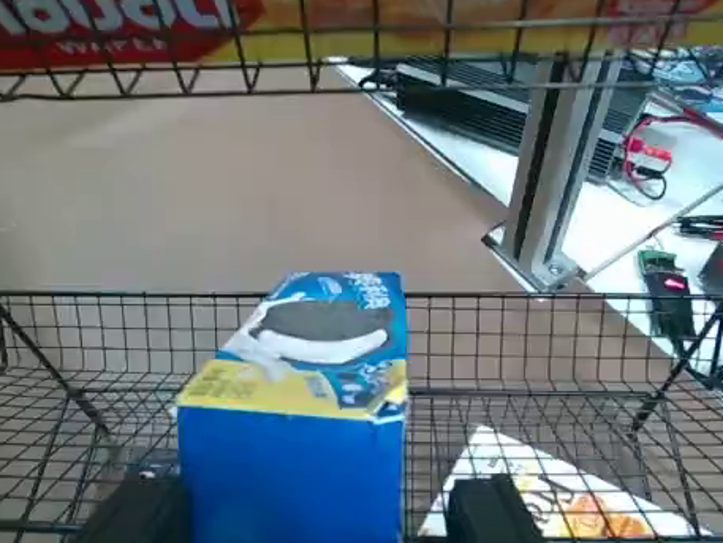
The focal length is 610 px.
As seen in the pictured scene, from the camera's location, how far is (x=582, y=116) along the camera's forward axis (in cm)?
41.7

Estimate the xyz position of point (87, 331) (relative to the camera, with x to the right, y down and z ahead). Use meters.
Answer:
(-0.233, 0.051, 0.517)

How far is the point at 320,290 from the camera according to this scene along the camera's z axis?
0.28 metres

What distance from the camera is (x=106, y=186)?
63.6cm

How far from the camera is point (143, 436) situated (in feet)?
1.48

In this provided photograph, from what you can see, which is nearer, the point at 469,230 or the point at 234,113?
the point at 469,230

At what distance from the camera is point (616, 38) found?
11.8 centimetres

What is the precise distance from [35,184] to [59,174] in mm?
25

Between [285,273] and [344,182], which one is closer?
[285,273]

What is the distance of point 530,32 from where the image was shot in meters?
0.12

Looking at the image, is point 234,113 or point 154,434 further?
point 234,113

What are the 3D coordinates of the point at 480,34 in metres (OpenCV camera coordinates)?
(0.022, -0.044, 0.115)

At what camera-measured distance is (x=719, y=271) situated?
0.51 meters

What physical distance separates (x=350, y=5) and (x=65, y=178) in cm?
62.3

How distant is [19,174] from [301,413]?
2.068ft

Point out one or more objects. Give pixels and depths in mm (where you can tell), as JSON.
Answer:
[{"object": "Oreo cookies", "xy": [299, 440], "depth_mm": 147}, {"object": "black wire snack shelf", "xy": [288, 295]}]

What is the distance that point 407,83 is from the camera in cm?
66.5
